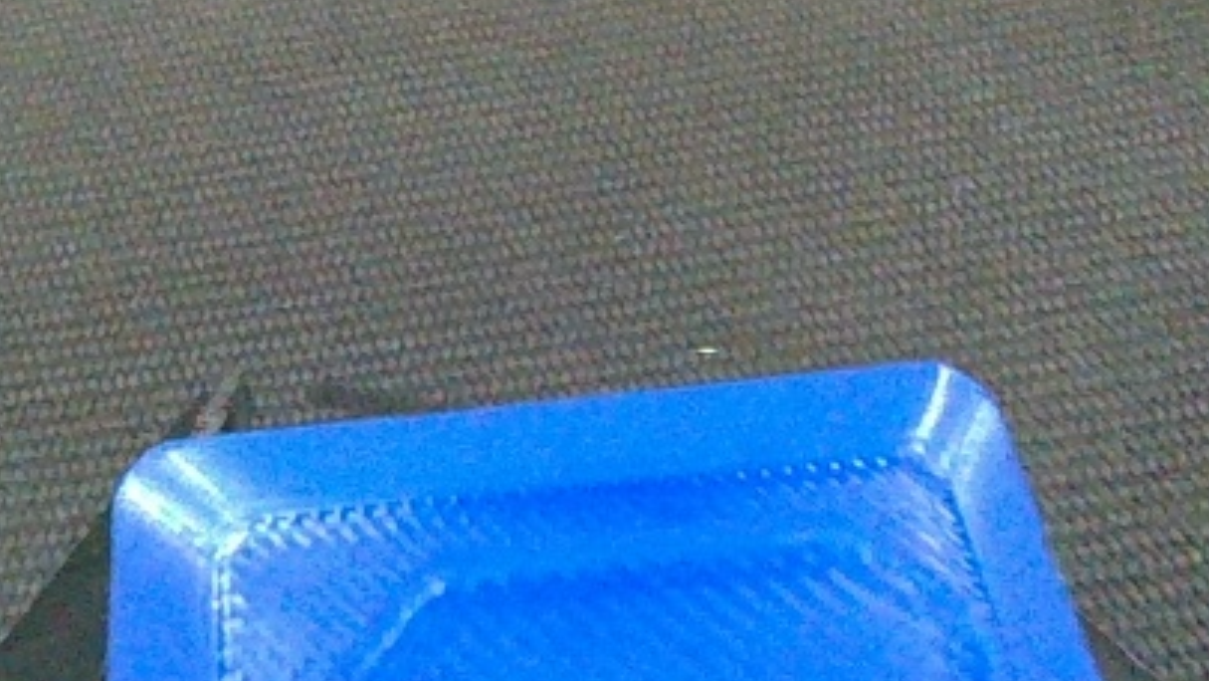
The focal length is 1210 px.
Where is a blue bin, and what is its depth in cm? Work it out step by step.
Position in the image: (732, 628)
Edges: (111, 616), (1073, 616)
Apparent span = 1073 - 111 = 962 px
Actual span: about 5.1 cm
Distance = focal length * actual span / apparent span = 1210 * 5.1 / 962 = 6.4 cm
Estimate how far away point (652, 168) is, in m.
0.16
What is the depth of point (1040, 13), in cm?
16.6
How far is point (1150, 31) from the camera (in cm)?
16.3
